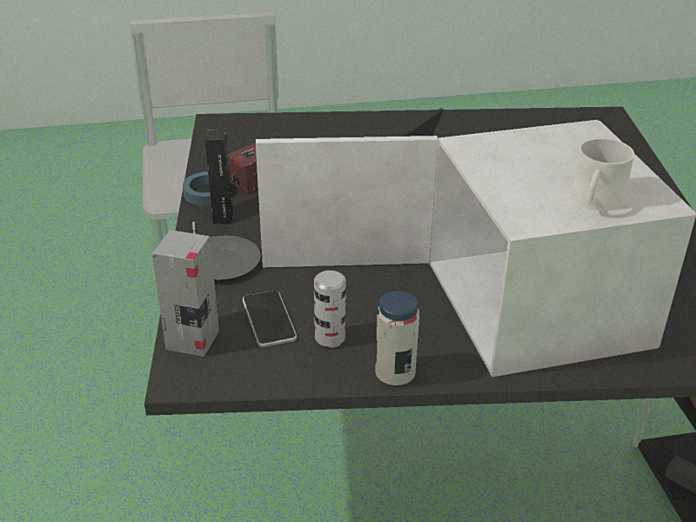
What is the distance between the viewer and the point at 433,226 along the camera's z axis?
67.21 inches

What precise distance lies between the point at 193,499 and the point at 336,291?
1.01m

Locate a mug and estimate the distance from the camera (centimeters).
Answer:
[600, 177], 138.2 centimeters

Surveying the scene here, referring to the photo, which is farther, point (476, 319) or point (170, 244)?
point (476, 319)

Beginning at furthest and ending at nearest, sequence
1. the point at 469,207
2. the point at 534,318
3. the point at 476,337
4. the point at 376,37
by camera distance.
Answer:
the point at 376,37 → the point at 469,207 → the point at 476,337 → the point at 534,318

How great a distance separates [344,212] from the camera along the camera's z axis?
66.22 inches

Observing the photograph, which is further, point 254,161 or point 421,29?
point 421,29

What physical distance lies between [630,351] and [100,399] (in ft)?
5.10

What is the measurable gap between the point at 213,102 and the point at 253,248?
109.9 centimetres

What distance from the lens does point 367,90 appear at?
405.3 centimetres

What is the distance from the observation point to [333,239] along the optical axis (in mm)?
1716

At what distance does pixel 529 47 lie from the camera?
4.08 meters

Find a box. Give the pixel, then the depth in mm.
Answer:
[219,176], 1806 mm

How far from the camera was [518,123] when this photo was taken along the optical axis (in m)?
2.25

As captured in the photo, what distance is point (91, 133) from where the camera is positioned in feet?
12.53

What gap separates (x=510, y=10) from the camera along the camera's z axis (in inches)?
155.89

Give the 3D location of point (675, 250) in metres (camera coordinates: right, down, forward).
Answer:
(0.523, -0.017, 1.440)

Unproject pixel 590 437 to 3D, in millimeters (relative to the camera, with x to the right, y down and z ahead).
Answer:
(654, 476, 2433)

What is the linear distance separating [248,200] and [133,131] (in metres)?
2.06
